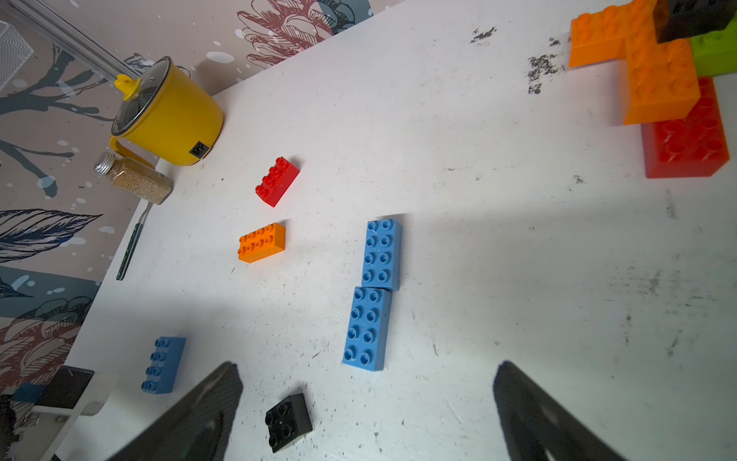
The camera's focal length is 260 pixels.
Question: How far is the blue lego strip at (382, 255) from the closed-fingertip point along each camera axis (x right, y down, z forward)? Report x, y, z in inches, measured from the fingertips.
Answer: (0.6, -1.0, 5.9)

